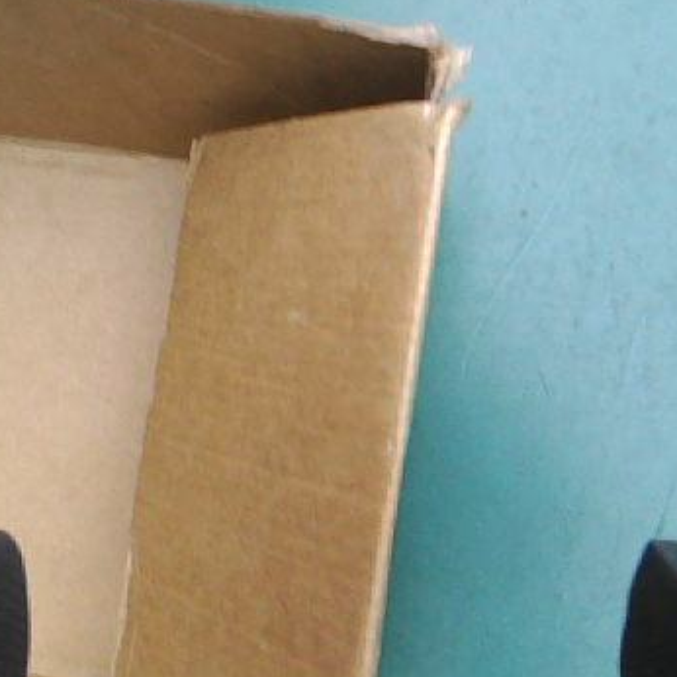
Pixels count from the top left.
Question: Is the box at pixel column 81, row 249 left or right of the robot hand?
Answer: left

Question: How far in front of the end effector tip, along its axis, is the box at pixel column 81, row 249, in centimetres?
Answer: 20.5

